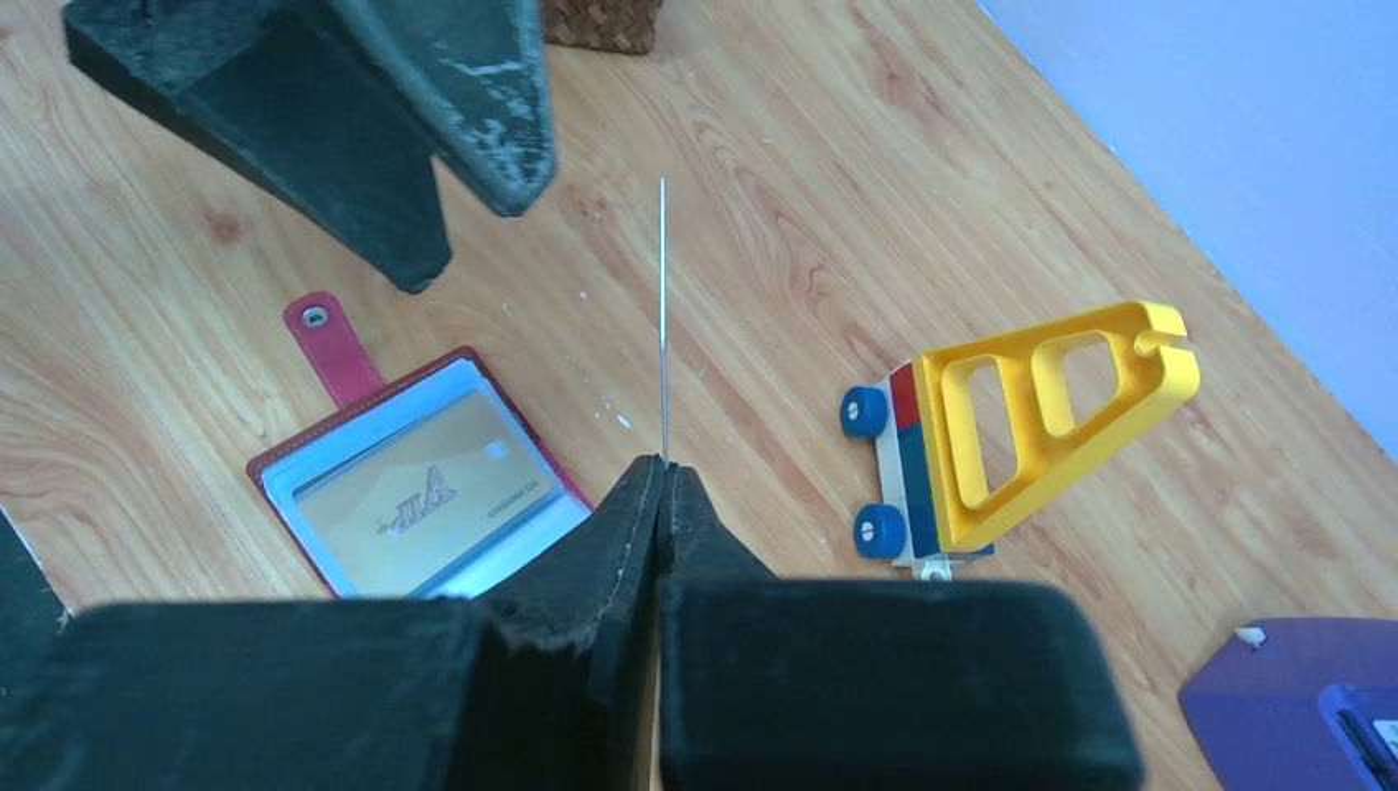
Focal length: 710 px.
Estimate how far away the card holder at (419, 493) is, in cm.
27.9
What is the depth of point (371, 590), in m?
0.268
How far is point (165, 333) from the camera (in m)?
0.288
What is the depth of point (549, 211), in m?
0.373
